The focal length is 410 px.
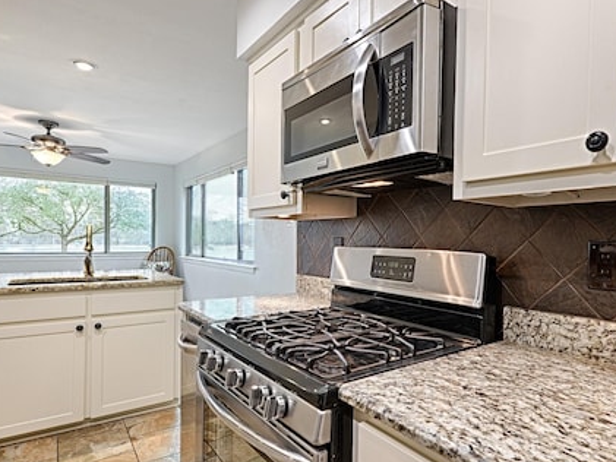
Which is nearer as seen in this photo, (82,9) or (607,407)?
(607,407)

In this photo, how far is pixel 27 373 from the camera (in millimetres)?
2604

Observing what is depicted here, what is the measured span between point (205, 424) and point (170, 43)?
2193 millimetres

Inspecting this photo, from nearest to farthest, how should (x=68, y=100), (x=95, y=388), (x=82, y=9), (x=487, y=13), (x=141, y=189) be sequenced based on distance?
(x=487, y=13) → (x=82, y=9) → (x=95, y=388) → (x=68, y=100) → (x=141, y=189)

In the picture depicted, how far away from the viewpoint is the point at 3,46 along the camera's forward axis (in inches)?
111

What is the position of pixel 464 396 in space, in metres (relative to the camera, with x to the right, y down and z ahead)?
(0.32, 0.33, 0.78)

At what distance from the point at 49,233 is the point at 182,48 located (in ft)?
14.9

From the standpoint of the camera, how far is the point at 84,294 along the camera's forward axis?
2.74m

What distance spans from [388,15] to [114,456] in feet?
8.53

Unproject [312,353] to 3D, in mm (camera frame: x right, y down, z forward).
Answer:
(16, 327, 1092)

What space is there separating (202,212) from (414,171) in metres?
4.96

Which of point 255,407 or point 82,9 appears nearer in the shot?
point 255,407

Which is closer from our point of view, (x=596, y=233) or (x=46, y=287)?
(x=596, y=233)

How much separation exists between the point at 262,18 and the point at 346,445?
1786 millimetres

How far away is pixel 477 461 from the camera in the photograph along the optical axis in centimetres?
57

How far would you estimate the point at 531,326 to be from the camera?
1.15 m

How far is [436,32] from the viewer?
1075 mm

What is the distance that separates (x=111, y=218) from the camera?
21.2 ft

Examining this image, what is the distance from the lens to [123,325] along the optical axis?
9.34ft

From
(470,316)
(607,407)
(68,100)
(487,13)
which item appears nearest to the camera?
(607,407)

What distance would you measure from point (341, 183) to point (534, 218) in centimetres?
63

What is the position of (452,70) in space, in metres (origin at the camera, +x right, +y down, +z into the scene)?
(0.39, -0.42, 1.09)

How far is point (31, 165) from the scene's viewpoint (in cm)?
591
